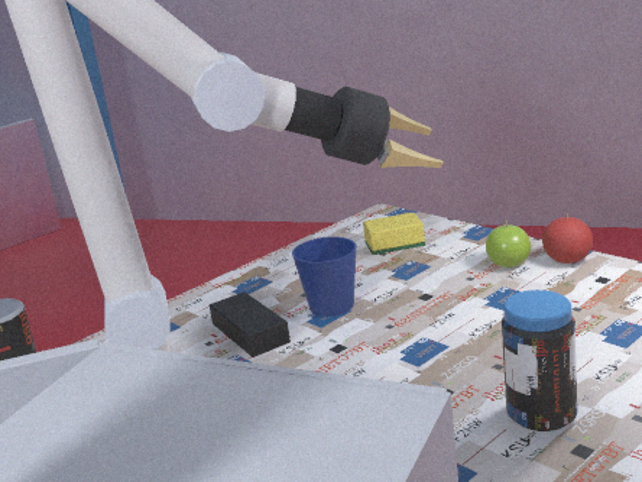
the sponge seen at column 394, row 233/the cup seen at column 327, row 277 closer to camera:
the cup
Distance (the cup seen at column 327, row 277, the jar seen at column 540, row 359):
14.5 inches
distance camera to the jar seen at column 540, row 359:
32.0 inches
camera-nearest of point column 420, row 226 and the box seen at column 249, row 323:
the box seen at column 249, row 323
